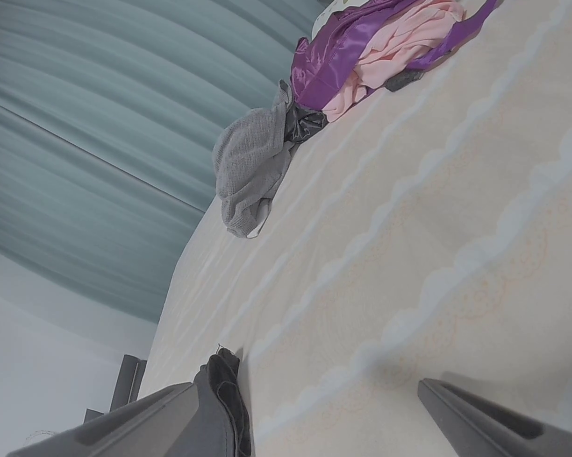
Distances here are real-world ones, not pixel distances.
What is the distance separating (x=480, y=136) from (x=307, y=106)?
29.1 cm

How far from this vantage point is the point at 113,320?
84.15 inches

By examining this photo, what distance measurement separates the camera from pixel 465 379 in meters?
0.07

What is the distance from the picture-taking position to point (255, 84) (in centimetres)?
133.1

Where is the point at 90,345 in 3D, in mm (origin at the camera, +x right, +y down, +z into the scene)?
(-2002, 1086, 1882)

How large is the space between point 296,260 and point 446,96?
8.00 inches

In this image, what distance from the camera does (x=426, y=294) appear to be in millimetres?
110

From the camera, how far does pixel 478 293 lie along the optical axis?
0.287 ft

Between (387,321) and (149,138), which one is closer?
(387,321)

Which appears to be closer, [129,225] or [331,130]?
[331,130]

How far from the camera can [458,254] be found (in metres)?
0.11

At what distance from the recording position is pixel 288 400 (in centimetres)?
15.2

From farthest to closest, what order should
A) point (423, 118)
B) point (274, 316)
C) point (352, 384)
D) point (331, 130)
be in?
point (331, 130) → point (274, 316) → point (423, 118) → point (352, 384)

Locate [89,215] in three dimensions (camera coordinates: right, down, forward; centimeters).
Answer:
(-156.3, -15.1, 164.4)

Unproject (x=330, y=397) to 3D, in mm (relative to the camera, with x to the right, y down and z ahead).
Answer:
(27, 103, 125)

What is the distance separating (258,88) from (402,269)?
149.8cm

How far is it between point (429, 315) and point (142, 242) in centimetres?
213.4

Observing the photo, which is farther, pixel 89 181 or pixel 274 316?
pixel 89 181

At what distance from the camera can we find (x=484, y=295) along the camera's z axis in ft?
0.28

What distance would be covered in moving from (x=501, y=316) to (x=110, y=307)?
3.03m

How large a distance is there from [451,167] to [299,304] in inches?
6.15

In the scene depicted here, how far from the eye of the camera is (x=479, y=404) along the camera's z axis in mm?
47

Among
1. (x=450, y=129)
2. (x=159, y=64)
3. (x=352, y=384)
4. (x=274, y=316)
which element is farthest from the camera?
(x=159, y=64)
